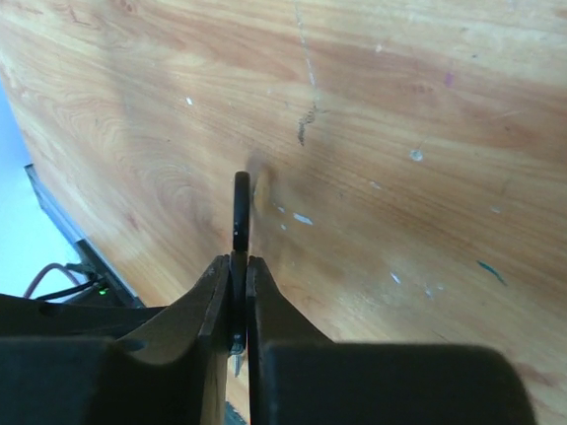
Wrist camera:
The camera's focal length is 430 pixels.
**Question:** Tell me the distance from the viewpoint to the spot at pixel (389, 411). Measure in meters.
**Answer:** 0.031 m from the camera.

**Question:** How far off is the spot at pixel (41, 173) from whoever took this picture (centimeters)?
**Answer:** I'd say 53.6 cm.

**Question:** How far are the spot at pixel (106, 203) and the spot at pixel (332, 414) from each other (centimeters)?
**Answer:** They're about 35.0 cm apart.

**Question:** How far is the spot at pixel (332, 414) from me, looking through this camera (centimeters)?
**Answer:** Close to 3.0 cm.

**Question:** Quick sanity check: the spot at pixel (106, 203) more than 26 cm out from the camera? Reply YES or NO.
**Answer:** YES

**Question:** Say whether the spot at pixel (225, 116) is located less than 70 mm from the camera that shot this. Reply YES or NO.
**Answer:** NO

